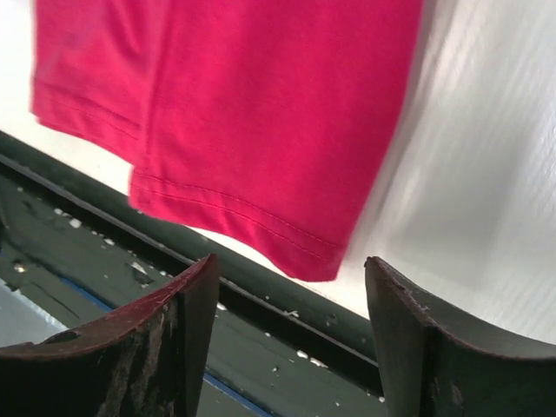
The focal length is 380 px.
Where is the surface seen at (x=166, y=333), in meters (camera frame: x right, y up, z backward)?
(-0.025, -0.029, -0.087)

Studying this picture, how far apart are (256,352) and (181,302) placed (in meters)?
0.14

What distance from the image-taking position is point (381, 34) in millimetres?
122

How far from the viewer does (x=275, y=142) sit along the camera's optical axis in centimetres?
15.3

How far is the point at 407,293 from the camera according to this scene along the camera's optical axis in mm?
101

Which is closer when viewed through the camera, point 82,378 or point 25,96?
point 82,378

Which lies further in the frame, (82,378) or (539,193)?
(539,193)

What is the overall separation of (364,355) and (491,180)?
112mm

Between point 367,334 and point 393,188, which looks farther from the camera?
point 367,334

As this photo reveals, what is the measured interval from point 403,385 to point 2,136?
0.33 metres

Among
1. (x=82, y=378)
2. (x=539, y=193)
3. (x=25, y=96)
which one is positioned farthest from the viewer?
(x=25, y=96)

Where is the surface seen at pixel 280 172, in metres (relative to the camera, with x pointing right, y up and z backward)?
(0.001, 0.015, -0.157)

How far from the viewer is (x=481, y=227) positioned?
13.2 centimetres

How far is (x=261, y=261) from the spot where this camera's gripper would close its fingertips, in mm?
53

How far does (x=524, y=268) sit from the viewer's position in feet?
0.42

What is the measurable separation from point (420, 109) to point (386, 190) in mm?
34

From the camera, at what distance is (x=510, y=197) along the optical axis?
124 mm

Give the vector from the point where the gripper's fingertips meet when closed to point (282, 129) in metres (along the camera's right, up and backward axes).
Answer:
(-0.004, 0.053, -0.001)

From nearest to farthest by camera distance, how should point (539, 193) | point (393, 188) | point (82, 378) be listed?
point (82, 378)
point (539, 193)
point (393, 188)

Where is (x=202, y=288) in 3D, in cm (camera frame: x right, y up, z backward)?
(-2.3, -2.5, -12.0)

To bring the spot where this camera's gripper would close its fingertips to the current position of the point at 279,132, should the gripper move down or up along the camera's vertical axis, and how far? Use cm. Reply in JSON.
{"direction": "up", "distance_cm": 5.2}

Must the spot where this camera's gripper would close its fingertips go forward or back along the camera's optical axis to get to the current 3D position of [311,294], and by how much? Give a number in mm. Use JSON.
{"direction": "forward", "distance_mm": 41}

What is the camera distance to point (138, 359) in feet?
0.24

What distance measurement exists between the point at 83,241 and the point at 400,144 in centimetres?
23.6

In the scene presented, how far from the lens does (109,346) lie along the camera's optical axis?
66mm

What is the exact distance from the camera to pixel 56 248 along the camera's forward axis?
0.30 meters

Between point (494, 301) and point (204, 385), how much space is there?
7.50 inches
